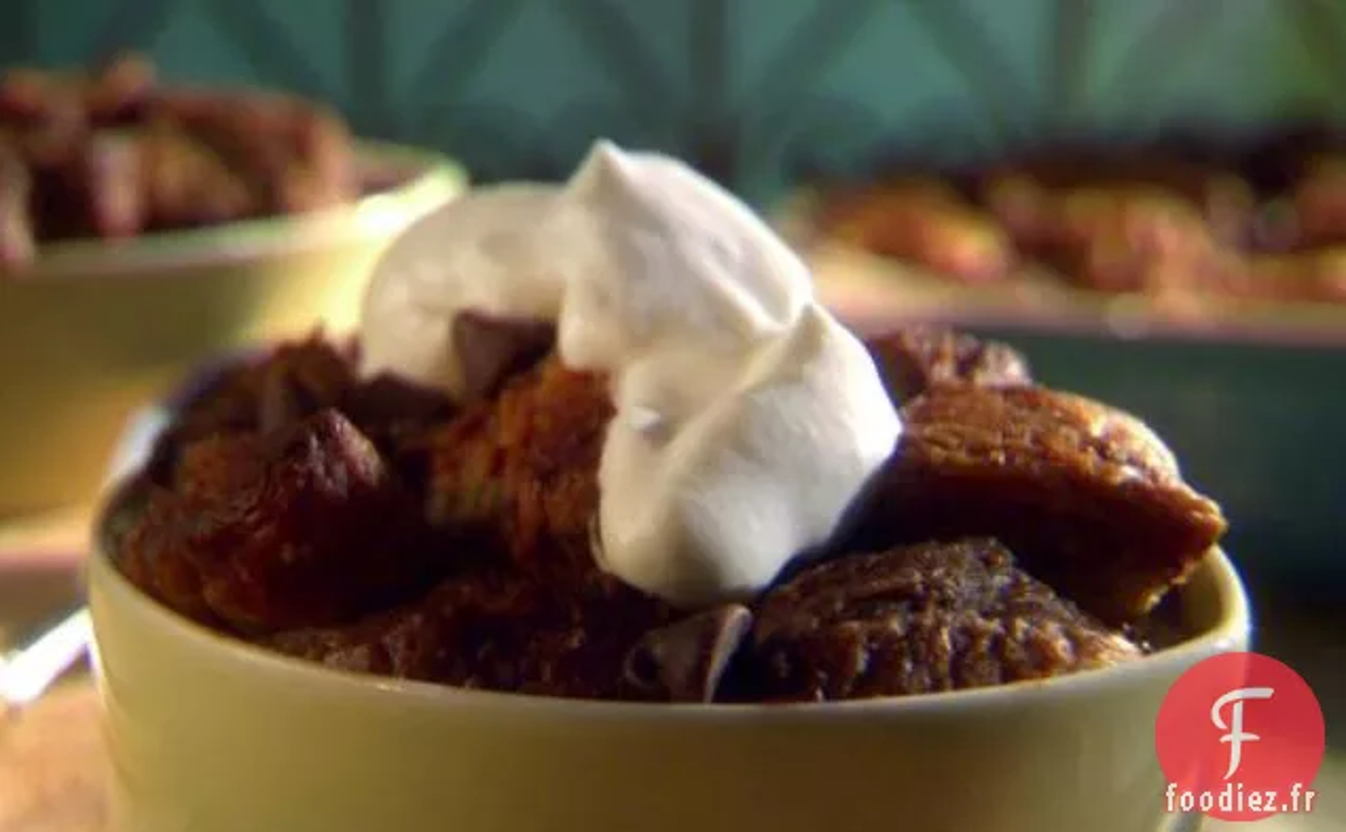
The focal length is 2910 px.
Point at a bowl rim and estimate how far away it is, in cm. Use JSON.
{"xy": [627, 710], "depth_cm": 26.4}
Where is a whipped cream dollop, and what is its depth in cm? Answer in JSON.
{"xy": [669, 363], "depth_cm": 31.5}
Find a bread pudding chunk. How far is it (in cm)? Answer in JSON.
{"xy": [921, 627], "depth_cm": 28.3}
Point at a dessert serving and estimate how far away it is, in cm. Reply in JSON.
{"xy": [655, 473], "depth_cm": 29.3}
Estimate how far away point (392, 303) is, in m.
0.35
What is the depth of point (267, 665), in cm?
27.7
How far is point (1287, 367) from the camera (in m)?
0.42
